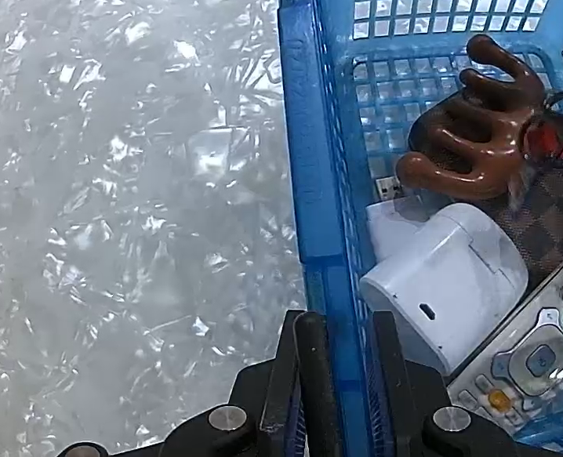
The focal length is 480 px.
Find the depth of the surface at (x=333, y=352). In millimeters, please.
That's 92 millimeters.
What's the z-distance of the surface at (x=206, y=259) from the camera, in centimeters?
Maybe 23.2 centimeters.
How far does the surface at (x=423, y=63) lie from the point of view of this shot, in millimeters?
It's about 247 millimeters away.
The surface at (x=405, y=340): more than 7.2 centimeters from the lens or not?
Yep
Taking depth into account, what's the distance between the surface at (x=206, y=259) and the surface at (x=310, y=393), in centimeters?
About 15.1 centimeters apart.
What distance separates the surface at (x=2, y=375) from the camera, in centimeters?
Somewhere near 22.8 centimeters.
